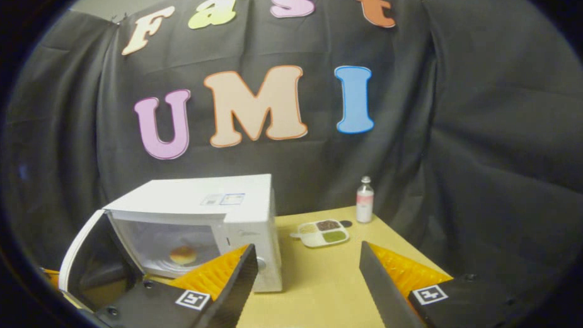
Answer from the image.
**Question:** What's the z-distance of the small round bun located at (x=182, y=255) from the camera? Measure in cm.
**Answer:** 45.8 cm

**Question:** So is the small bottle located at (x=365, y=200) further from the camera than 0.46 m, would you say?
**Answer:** Yes

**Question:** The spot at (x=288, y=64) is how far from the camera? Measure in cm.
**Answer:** 67.5 cm

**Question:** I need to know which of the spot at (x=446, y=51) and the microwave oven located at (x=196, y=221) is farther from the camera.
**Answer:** The spot at (x=446, y=51)

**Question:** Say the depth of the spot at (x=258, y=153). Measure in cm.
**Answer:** 74.7 cm

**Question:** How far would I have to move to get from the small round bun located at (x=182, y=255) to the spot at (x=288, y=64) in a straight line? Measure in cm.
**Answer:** 80.8 cm

